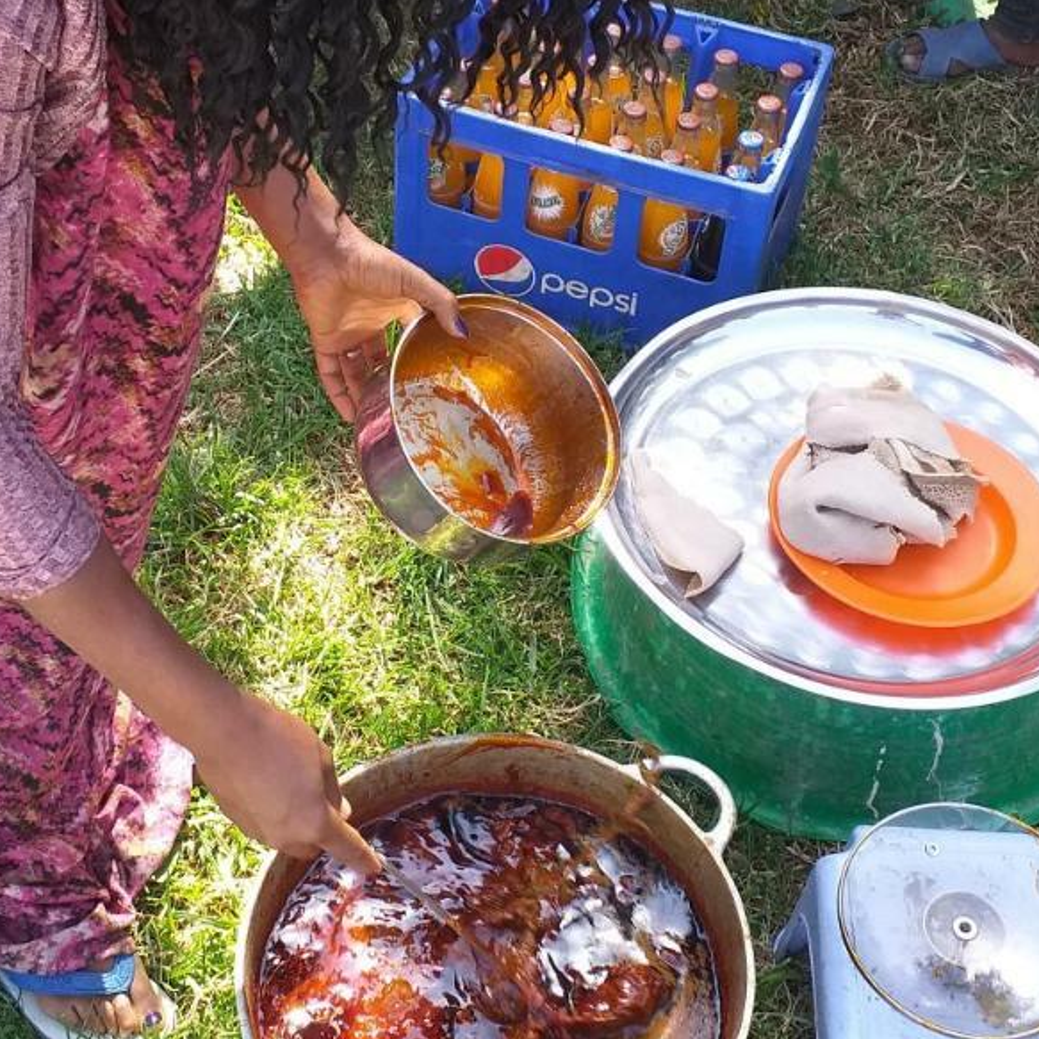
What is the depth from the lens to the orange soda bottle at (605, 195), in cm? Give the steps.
Edges: (615, 132), (593, 250)
True span parallel to the image plane: about 21.8 cm
Span in the image = sqrt((615 - 593)^2 + (250 - 132)^2) = 120 px
Focal length: about 1590 px
Depth = focal length * true span / span in the image = 1590 * 21.8 / 120 = 288.9 cm
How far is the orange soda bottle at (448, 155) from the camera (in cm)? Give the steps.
Edges: (446, 115), (427, 191)
True span parallel to the image plane: about 14.9 cm
Span in the image = sqrt((446 - 427)^2 + (191 - 115)^2) = 78 px
Depth = focal length * true span / span in the image = 1590 * 14.9 / 78 = 303.7 cm
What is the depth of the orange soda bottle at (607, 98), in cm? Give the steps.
Edges: (620, 62), (593, 142)
True span parallel to the image plane: about 16.0 cm
Span in the image = sqrt((620 - 593)^2 + (142 - 62)^2) = 84 px
Depth = focal length * true span / span in the image = 1590 * 16.0 / 84 = 302.9 cm
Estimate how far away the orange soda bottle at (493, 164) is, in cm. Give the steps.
Edges: (507, 105), (484, 219)
True span parallel to the image plane: about 21.6 cm
Span in the image = sqrt((507 - 484)^2 + (219 - 105)^2) = 116 px
Depth = focal length * true span / span in the image = 1590 * 21.6 / 116 = 296.1 cm
